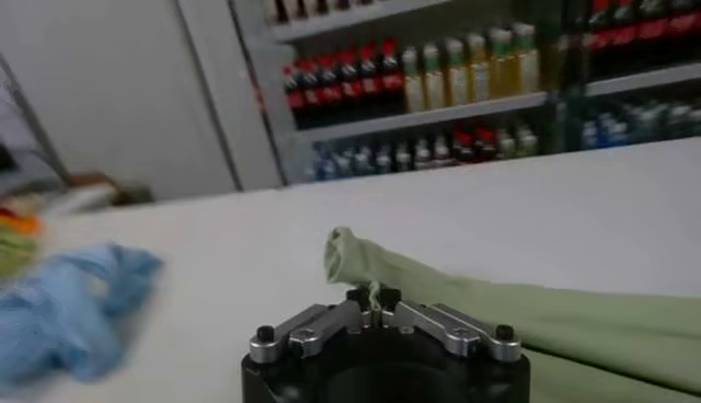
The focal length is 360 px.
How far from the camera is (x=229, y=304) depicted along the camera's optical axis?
0.398 meters

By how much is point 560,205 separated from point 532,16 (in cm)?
101.1

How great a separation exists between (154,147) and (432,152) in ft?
5.757

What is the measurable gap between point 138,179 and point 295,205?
7.197ft

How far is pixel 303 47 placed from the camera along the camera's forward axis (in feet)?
5.043

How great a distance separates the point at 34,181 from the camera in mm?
2422

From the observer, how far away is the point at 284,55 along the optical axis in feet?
5.090

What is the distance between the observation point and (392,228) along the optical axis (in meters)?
0.467

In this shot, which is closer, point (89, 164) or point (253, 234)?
point (253, 234)

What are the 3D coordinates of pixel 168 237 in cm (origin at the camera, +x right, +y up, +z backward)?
(-29.6, -4.8, -58.3)

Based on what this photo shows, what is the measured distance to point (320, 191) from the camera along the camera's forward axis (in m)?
0.616

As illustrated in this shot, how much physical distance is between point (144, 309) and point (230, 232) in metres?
0.163

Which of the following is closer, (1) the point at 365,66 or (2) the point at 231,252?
(2) the point at 231,252

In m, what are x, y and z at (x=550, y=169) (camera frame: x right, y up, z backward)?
(0.287, 0.055, -0.516)

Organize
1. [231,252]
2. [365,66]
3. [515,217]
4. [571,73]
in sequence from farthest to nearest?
[365,66] > [571,73] > [231,252] > [515,217]

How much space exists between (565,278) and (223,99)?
2022 millimetres

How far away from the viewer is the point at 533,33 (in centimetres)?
111.6

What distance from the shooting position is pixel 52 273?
396mm

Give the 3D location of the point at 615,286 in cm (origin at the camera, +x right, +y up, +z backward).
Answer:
(22.8, -6.8, -30.9)

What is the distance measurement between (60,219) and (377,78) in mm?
977

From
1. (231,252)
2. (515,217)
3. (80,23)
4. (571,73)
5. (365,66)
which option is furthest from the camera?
(80,23)

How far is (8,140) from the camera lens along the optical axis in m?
2.336

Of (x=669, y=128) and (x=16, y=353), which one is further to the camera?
(x=669, y=128)
